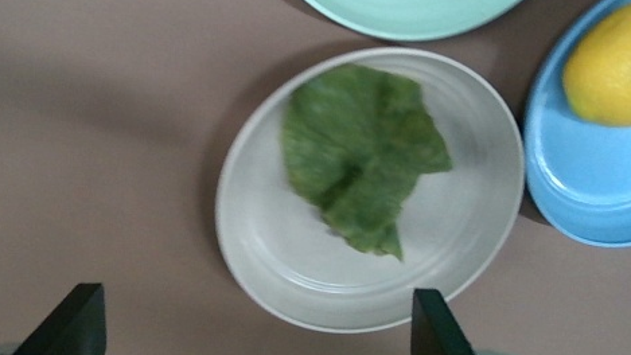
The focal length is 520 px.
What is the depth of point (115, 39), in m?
0.28
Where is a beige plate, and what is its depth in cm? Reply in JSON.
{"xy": [463, 217], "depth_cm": 36.1}
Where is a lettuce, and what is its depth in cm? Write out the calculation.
Position in the image: (362, 151)
Opposite edges: (323, 220), (401, 76)
Apparent span = √((401 - 323)² + (220 - 76)²) = 164 px
Real span ≈ 10.3 cm
Depth = focal length × real span / apparent span = 520 × 10.3 / 164 = 32.7 cm
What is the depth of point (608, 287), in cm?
41.9
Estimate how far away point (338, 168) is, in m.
0.31
